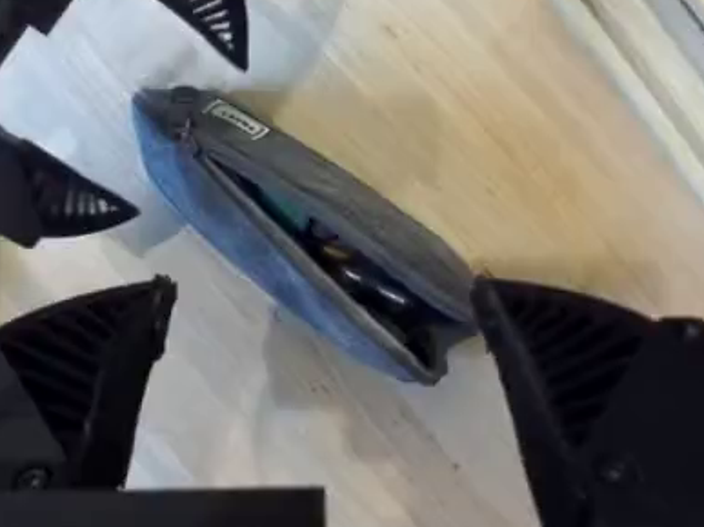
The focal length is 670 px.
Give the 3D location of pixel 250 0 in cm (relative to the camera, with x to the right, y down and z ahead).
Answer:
(-6.8, -17.5, 43.5)

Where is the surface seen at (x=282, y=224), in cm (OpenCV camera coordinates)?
(-3.8, -2.1, 36.0)

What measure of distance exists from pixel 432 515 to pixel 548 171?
0.737 ft

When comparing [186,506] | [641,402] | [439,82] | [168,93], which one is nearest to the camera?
[186,506]

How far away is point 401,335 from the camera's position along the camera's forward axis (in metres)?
0.38

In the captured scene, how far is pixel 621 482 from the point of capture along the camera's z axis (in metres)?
0.11

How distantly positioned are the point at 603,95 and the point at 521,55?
56 mm

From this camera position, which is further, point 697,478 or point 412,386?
point 412,386

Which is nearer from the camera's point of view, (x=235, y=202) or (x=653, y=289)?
(x=235, y=202)

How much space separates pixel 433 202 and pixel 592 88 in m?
0.12

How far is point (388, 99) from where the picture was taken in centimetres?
42.6

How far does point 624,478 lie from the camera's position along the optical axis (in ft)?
0.37

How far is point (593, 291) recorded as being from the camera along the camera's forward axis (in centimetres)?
41.5

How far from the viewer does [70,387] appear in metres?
0.14

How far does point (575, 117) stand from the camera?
41.9 cm

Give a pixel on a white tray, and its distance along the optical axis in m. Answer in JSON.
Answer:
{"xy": [675, 55], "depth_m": 0.397}

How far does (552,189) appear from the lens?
1.373 feet

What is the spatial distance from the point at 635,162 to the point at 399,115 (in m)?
0.15
